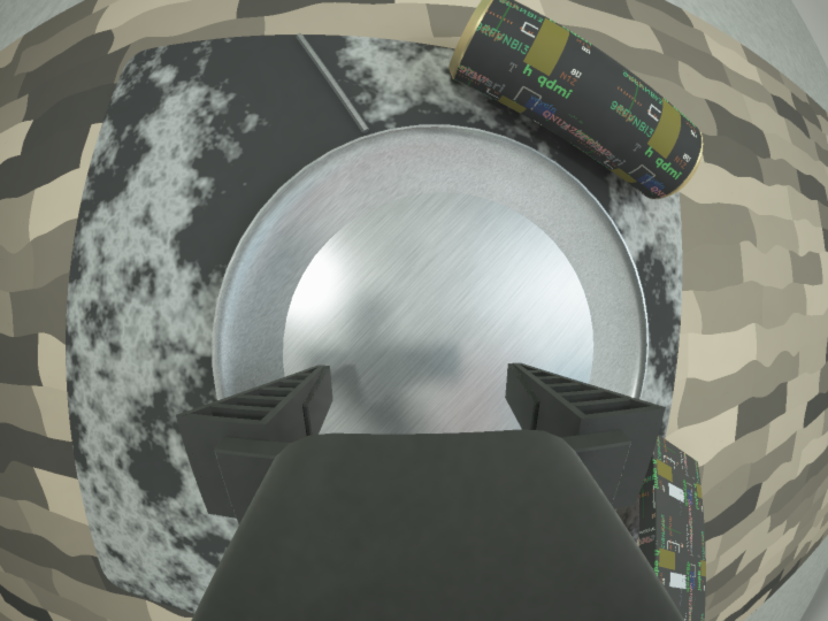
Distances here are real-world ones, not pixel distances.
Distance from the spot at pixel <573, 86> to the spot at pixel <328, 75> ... 0.120 m
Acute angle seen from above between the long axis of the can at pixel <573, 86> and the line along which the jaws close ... 25 degrees
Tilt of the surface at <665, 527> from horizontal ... 42 degrees
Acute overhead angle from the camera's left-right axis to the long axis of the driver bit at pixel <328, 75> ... 58 degrees
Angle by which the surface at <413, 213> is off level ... 0 degrees
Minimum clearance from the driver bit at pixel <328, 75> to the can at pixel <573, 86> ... 0.049 m
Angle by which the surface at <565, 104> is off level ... 64 degrees
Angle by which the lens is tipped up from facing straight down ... 7 degrees
